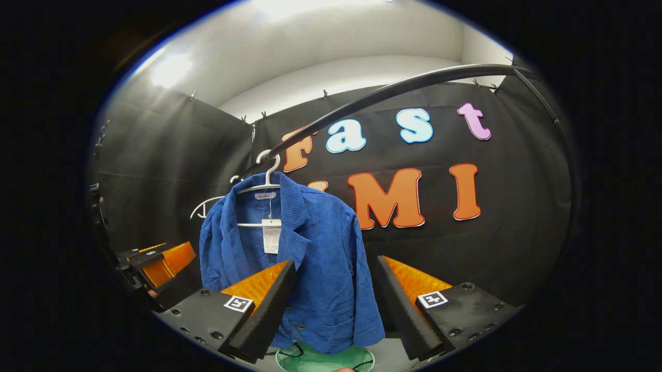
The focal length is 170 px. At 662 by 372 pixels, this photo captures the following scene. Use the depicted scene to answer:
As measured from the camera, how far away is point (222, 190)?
85.0cm

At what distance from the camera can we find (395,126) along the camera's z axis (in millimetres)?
792

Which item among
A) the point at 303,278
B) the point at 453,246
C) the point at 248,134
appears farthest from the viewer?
the point at 248,134

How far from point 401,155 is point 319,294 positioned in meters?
0.762

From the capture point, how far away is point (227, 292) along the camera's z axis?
0.244 feet

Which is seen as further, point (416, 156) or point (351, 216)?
point (416, 156)

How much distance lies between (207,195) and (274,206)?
0.765m

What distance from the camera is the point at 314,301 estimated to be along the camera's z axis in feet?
0.866

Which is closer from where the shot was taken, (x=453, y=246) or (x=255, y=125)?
(x=453, y=246)

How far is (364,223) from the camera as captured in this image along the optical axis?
808mm

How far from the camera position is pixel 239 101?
5.437 feet

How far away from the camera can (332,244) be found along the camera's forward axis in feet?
1.006

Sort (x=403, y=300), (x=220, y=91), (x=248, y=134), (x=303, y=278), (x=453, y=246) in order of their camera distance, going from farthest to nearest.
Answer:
(x=220, y=91) > (x=248, y=134) > (x=453, y=246) > (x=303, y=278) > (x=403, y=300)

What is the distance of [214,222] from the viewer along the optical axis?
293mm

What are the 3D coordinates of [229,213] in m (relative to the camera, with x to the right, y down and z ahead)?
(-0.210, 0.054, 0.285)

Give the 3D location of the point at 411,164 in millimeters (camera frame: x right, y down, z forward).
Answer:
(388, -141, 750)

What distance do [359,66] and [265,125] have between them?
3.875ft

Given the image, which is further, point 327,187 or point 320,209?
point 327,187

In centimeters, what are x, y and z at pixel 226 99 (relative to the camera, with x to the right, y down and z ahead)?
(-158.5, -151.8, 172.6)

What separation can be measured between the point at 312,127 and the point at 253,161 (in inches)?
40.15

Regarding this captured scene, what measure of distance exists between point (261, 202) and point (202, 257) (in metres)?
0.223

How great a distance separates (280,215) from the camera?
32.2cm

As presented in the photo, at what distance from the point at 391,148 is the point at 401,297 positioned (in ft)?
2.709
